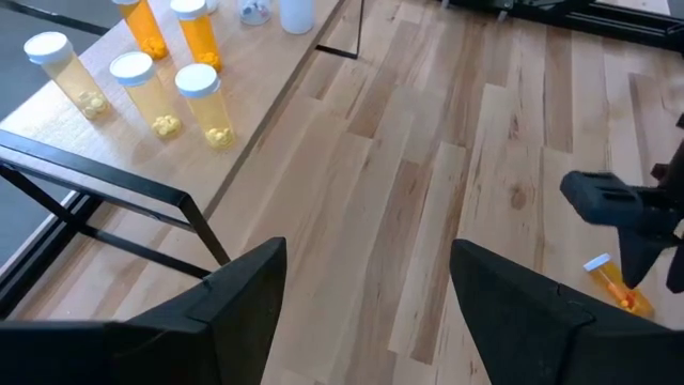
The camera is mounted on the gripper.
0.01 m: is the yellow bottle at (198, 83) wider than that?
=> yes
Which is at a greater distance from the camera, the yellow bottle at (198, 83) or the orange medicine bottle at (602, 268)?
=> orange medicine bottle
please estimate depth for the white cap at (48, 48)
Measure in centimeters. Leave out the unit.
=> 23.1
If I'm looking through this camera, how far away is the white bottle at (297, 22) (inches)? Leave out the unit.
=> 13.4
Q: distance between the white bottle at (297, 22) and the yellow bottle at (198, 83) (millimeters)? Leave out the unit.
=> 165
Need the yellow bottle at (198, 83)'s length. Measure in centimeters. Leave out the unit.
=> 6.4
